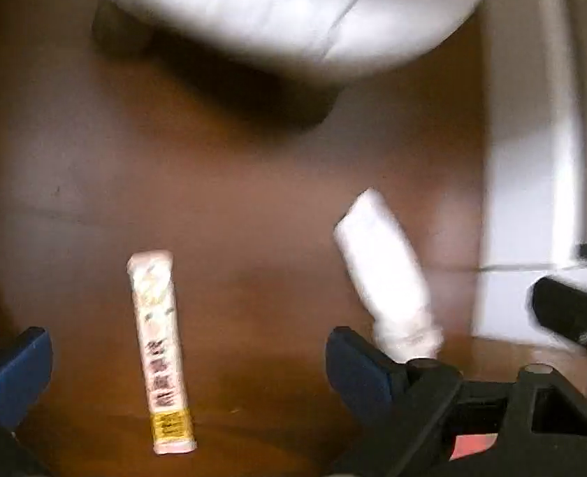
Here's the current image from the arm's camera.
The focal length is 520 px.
Input: Is the separation between the surface at (551, 341) and the camera under 30 cm?
Output: No.
Input: Give me the direct distance from the surface at (551, 341) to the surface at (390, 124). Use cm.
Output: 22.1 cm.
Input: What's the depth to the surface at (390, 124)? Use cm.
Output: 43.4 cm.
Input: What distance separates the surface at (22, 103) from the camera? Use cm.
Output: 33.7 cm.
Input: Estimate depth: the surface at (198, 222). Use cm.
Output: 38.1 cm.
Input: Camera distance of the surface at (537, 41)? Use cm.
Output: 39.6 cm.
Input: what is distance of the surface at (431, 77) to the camera
Use cm.
Output: 44.9 cm.
Input: More than 60 cm between the camera and the surface at (393, 203)?
Output: No.
